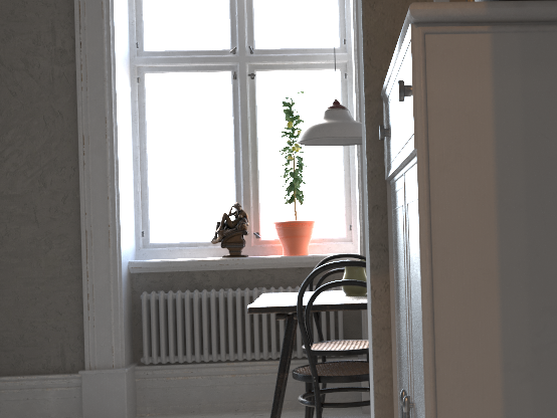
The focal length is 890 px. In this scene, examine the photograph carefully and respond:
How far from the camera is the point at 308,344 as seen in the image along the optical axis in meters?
3.59

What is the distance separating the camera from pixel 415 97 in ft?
3.56

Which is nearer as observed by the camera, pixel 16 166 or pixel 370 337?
pixel 370 337

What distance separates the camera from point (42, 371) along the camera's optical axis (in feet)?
17.0

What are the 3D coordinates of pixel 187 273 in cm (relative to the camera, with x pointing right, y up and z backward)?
(-53, -38, -536)

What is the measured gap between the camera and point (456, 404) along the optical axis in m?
1.07

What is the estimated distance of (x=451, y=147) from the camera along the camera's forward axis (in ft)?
3.54

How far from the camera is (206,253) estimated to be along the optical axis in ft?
18.1

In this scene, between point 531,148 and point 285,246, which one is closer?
point 531,148

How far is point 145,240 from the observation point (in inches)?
219

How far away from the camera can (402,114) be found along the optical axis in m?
1.30

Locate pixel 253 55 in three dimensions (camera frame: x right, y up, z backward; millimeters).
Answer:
(-144, 936, -5532)

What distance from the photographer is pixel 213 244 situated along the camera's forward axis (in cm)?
554

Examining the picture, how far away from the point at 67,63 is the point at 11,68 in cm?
31

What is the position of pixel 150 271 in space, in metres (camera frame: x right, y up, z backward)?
(-0.74, -0.37, -5.35)

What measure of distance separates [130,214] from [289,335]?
6.09 feet

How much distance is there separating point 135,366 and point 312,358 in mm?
1963

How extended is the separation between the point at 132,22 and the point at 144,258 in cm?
143

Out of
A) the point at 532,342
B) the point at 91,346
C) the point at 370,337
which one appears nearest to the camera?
the point at 532,342

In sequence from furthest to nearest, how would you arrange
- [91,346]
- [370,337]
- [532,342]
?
[91,346] → [370,337] → [532,342]

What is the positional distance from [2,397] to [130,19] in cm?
232

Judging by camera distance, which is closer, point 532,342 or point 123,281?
point 532,342

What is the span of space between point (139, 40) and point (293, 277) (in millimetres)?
1729
